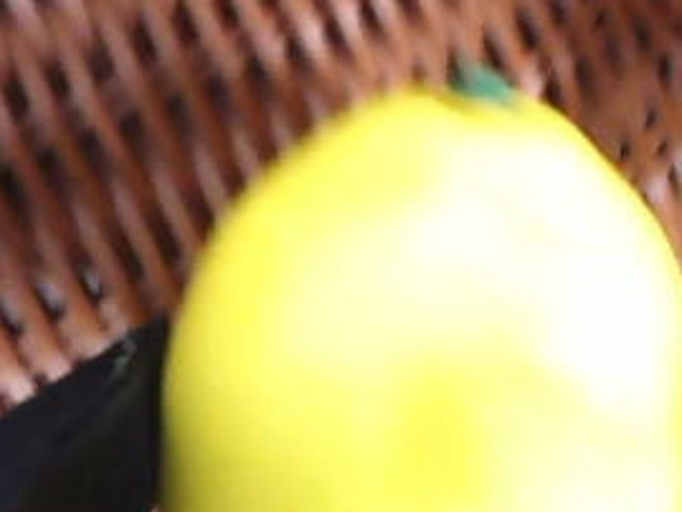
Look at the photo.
Operator: Tell me how much more distant pixel x=338, y=79 is than pixel x=566, y=475. Give it in cm. Leave out the unit.
Robot: 4.0
Operator: How far away does the lemon at x=437, y=411 sit from the point where this was shot? Give it in cm. Leave out the unit.
Robot: 10.7
Operator: Tell me the depth offset from pixel x=404, y=160 to pixel x=401, y=79. Give it in cm. Leave out the unit.
Robot: 3.4
Operator: Could you work out the distance between the lemon at x=437, y=411 and pixel x=404, y=160? Give it in cm. Leave out the unit.
Robot: 2.6
